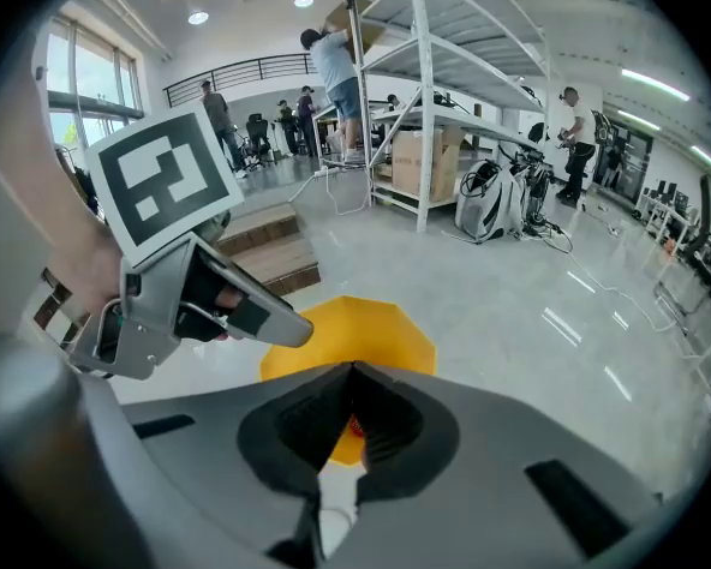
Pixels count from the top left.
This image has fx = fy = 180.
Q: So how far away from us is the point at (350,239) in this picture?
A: 102.8 cm
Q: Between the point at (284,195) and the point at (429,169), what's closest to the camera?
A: the point at (429,169)
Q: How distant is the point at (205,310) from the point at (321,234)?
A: 107.5 cm
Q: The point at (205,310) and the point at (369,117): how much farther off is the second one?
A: 86.1 cm
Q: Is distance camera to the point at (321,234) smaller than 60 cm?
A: no
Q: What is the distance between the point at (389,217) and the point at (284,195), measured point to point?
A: 74.6 cm
